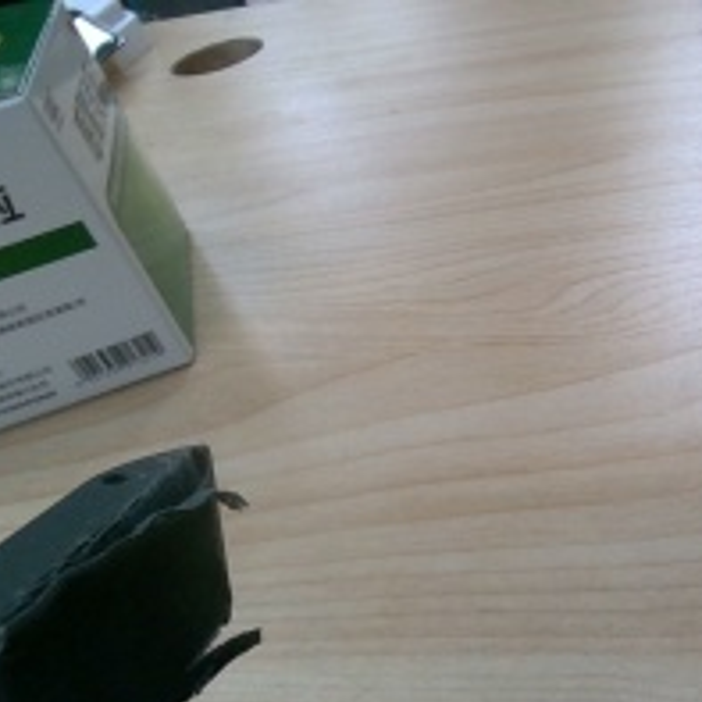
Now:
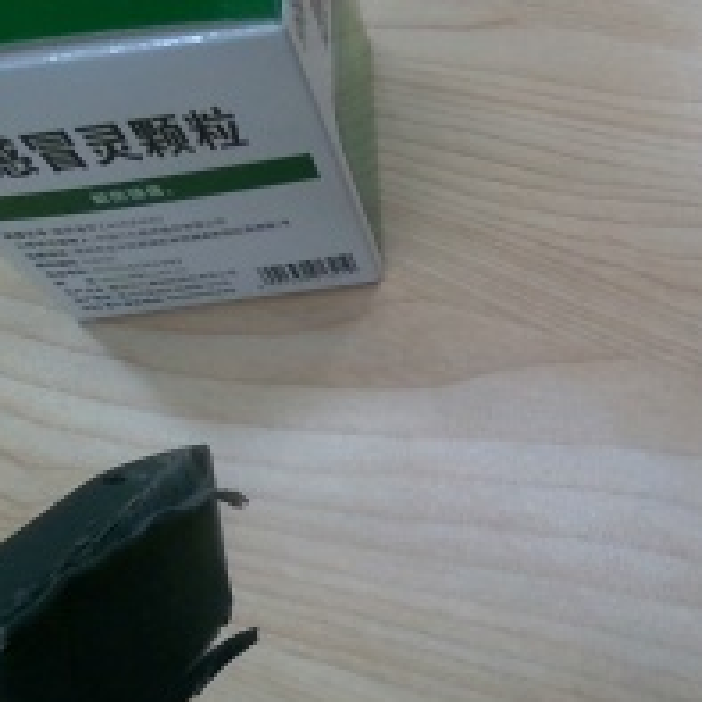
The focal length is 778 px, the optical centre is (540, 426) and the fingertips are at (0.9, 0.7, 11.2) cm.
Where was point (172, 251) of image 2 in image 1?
out of view
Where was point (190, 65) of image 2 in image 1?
out of view
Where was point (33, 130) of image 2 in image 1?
out of view
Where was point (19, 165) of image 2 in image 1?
out of view
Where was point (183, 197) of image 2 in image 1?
out of view
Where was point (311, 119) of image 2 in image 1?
[75, 186]
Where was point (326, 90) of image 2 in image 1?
[90, 173]
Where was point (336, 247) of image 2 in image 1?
[136, 325]
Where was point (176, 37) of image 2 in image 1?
out of view
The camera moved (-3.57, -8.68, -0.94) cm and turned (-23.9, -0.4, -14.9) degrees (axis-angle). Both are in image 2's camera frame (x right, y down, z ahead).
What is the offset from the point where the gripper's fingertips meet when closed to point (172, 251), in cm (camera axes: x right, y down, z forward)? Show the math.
In image 1: out of view, so can't triangulate
Depth by eye ≈ 16.7 cm
Right of the camera = (x − centre x) × depth / focal length = (172 − 540) × 16.7 / 778 = -7.9 cm
Down from the camera = (y − centre y) × depth / focal length = (251 − 426) × 16.7 / 778 = -3.8 cm
From the fingertips = (right, down, depth) − fingertips = (-7.9, -3.8, 16.7) − (0.9, 0.7, 11.2) = (-8.8, -4.5, 5.5) cm
Is that point where the fingertips would close? no
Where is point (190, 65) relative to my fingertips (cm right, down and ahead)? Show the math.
In image 1: out of view, so can't triangulate
Depth by eye ≈ 12.6 cm
Right of the camera = (x − centre x) × depth / focal length = (190 − 540) × 12.6 / 778 = -5.7 cm
Down from the camera = (y − centre y) × depth / focal length = (65 − 426) × 12.6 / 778 = -5.8 cm
From the fingertips = (right, down, depth) − fingertips = (-5.7, -5.8, 12.6) − (0.9, 0.7, 11.2) = (-6.6, -6.5, 1.4) cm
Is that point where the fingertips would close? no
